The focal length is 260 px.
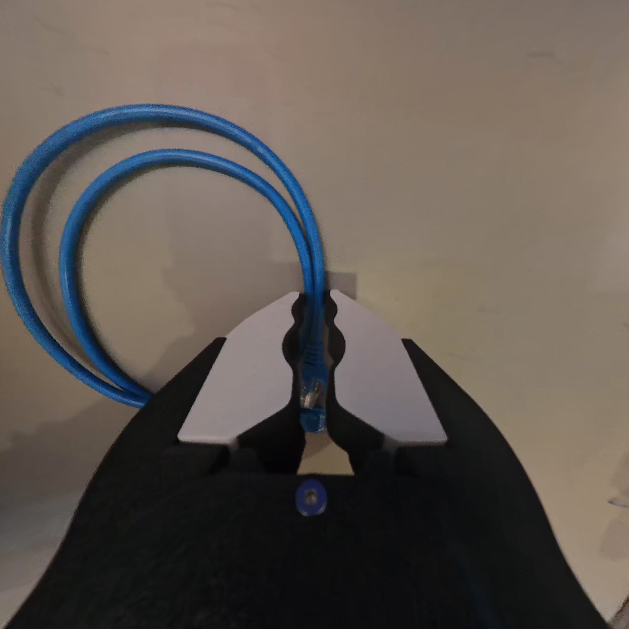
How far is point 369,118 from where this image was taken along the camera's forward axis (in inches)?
4.78

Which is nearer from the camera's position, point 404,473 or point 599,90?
point 404,473

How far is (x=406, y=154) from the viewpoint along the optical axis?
0.412ft

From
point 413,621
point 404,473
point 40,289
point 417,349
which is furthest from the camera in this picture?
point 40,289

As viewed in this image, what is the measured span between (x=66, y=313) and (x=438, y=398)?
0.190m

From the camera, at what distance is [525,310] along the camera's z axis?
0.148m

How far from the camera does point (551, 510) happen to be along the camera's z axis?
7.57 inches

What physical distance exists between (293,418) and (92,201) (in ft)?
0.465

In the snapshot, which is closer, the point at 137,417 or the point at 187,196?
the point at 137,417

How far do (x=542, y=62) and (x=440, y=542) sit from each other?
0.181 m

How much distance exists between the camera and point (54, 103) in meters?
0.119

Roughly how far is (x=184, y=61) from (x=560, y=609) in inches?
7.69

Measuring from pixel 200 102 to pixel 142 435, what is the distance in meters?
0.137

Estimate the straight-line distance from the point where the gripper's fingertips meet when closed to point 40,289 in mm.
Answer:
148

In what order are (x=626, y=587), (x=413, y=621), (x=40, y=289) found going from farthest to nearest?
(x=626, y=587) > (x=40, y=289) > (x=413, y=621)

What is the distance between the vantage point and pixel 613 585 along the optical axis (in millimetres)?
217

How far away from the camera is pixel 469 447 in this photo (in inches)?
2.42

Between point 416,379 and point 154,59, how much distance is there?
168mm

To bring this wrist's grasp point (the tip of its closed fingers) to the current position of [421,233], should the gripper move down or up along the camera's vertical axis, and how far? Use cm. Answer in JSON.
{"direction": "up", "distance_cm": 3.2}

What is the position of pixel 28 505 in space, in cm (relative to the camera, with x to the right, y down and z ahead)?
(-20.4, 13.6, 18.8)

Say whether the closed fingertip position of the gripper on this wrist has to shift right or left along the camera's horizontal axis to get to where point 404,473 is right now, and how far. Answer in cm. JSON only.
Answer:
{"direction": "right", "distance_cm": 2.2}

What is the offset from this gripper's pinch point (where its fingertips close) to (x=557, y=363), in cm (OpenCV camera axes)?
(14.6, 3.9, 1.4)

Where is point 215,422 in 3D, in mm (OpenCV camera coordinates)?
(-25, 27, 66)

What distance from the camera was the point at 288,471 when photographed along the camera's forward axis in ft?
0.568

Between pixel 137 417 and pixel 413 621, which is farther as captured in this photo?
pixel 137 417

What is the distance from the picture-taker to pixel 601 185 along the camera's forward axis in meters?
0.129

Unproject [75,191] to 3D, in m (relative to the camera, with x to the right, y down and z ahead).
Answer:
(-0.118, -0.060, 0.130)
